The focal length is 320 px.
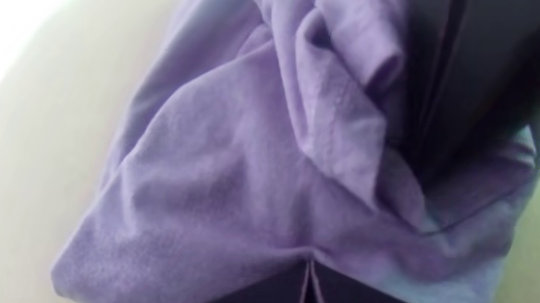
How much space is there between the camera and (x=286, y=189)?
106 millimetres

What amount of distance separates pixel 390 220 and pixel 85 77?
0.221 meters

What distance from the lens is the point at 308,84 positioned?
0.089m

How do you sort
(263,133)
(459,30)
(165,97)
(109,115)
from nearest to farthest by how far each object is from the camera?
(459,30) → (263,133) → (165,97) → (109,115)

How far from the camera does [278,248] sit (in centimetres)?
10.4

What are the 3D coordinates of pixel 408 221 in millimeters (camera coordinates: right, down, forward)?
(44, 22, 93)

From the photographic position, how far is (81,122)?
186mm

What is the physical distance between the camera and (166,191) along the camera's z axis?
11.4cm

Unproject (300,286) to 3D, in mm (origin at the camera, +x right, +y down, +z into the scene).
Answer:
(7, 34, 74)

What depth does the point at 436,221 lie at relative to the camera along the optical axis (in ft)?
0.310

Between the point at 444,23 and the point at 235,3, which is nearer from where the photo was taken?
the point at 444,23

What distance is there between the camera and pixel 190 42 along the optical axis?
154 mm

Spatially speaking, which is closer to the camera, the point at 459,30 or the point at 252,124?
the point at 459,30

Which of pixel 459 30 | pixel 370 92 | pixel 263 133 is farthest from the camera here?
pixel 263 133

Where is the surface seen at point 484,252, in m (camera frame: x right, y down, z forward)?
(0.074, 0.034, 0.088)

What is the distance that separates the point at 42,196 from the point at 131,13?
0.153 m

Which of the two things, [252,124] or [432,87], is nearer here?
[432,87]

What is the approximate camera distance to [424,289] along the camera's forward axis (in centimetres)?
9.1

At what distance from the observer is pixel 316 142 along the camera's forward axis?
0.291ft

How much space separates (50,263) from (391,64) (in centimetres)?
19.9

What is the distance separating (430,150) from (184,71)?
0.119 m

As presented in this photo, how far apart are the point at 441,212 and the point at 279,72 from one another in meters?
0.077
